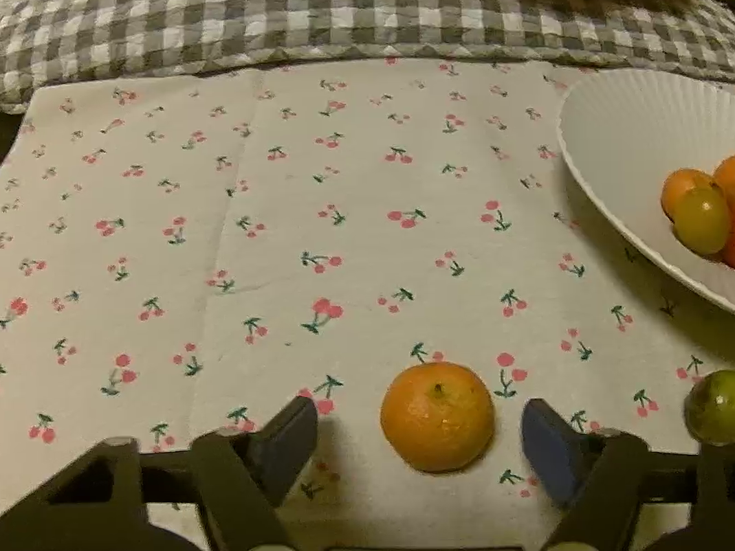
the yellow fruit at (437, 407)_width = 4 cm
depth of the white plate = 27 cm
